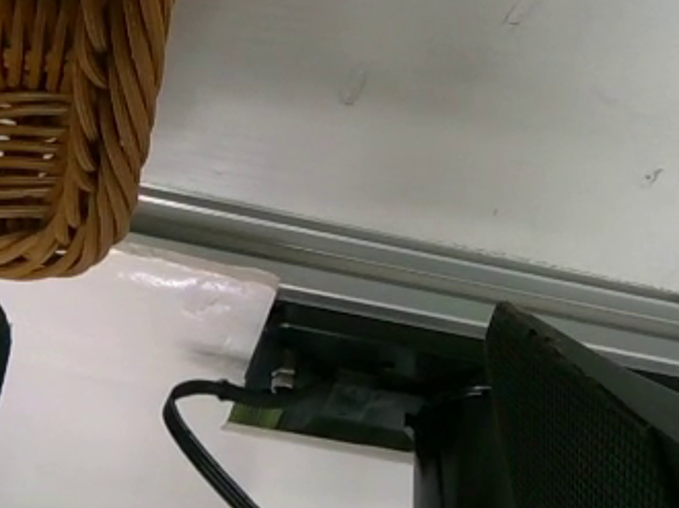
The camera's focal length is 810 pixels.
Order the spot at (x=33, y=328) and the spot at (x=375, y=33) by distance to the camera: which is closest? -> The spot at (x=375, y=33).
Between the spot at (x=505, y=412) and the spot at (x=196, y=309), how much farther out is the latter? No need to be exact. -> 172 millimeters.
How long would a straight line from the spot at (x=375, y=33) to the spot at (x=188, y=482) be? No need to be exact. -> 326 millimeters.
Would you say the spot at (x=188, y=482) is behind the spot at (x=249, y=342), depth-wise, from the camera's view? Yes or no? -> Yes.
Depth of the spot at (x=634, y=313) from the viewer? No need to be exact. -> 307 millimeters.
